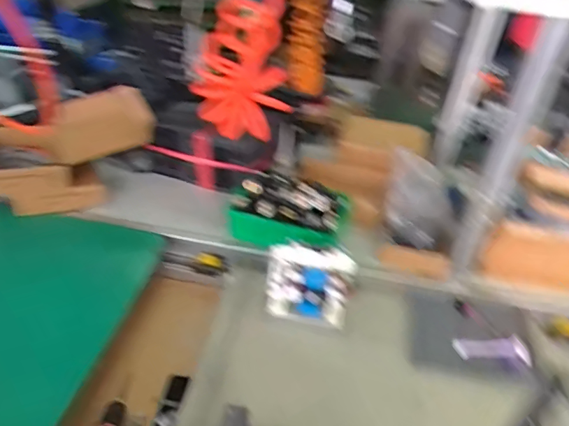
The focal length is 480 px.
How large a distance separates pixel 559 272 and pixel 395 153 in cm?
43.2

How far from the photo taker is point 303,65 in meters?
1.316

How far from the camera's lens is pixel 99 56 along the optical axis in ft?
4.612

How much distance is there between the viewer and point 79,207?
3.328 ft

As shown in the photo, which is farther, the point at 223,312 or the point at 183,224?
the point at 183,224

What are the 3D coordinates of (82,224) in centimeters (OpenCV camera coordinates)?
(-39.4, 2.2, 93.4)

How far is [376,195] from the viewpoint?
1267mm

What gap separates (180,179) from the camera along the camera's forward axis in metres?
1.147

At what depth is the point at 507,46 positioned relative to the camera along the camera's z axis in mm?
1172

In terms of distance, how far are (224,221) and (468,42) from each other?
0.707m

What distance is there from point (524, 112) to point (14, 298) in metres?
0.968

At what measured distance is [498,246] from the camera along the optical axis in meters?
0.934

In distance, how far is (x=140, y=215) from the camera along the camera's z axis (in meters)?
1.018

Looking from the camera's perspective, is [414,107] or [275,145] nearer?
[275,145]

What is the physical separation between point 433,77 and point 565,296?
0.722 meters

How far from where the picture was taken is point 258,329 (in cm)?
84.3

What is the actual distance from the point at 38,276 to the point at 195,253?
0.295 m

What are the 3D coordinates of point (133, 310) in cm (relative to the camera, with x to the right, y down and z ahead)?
(-29.2, 18.9, 93.1)

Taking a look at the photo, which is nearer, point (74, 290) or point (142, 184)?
point (74, 290)

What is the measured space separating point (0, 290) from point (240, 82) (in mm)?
603

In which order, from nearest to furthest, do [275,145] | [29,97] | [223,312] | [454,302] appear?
[223,312]
[454,302]
[275,145]
[29,97]

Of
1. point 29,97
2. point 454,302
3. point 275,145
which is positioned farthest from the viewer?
point 29,97

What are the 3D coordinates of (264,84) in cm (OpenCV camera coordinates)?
(-3.0, -19.5, 72.5)
